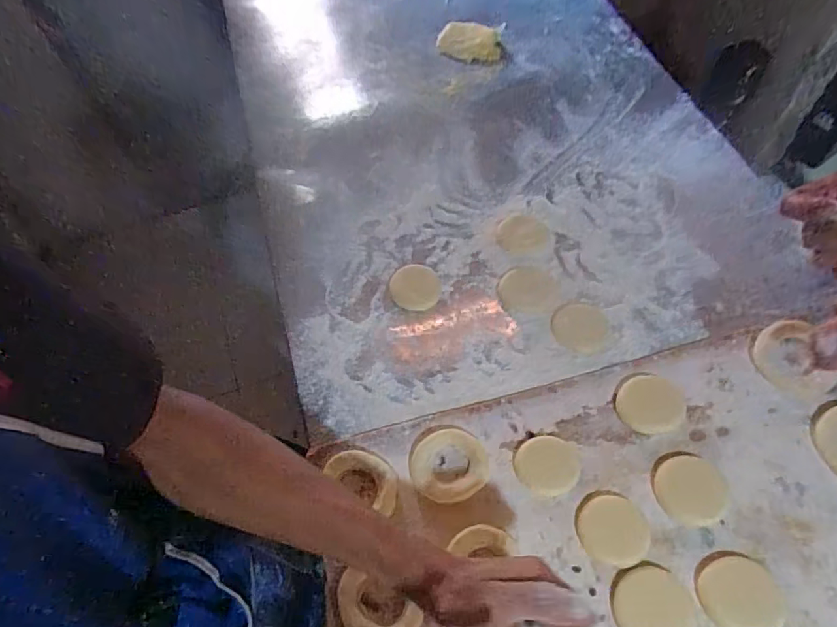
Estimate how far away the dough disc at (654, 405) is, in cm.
49.9
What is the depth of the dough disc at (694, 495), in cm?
45.9
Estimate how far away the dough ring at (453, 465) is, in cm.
48.0
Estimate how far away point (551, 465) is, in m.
0.477
